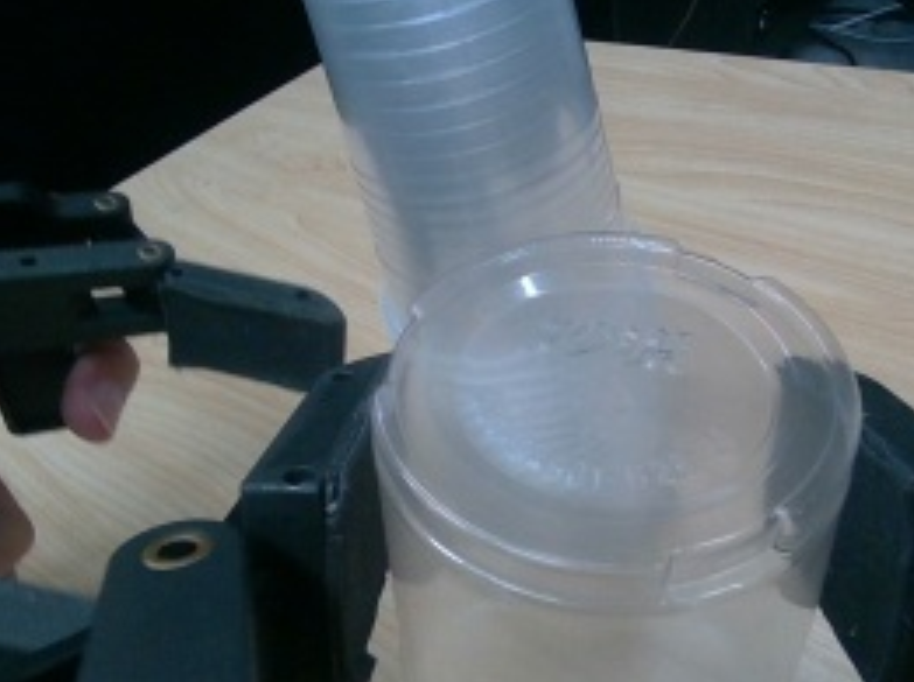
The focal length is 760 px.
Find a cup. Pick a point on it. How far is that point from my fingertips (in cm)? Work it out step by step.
Where the fingertips would meet: at (573, 438), depth ≈ 11.2 cm
Cup: at (621, 400), depth ≈ 8.8 cm
Forward = object depth - fingertip depth = 8.8 - 11.2 = -2.4 cm
Right of the fingertips ≈ 0.4 cm
Down from the fingertips ≈ -0.6 cm
Straight-line distance = √(forward² + right² + down²) = √((-2.4)² + 0.4² + (-0.6)²) = 2.5 cm
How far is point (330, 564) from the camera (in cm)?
7.6
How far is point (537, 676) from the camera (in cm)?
8.1
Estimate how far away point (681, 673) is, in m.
0.080
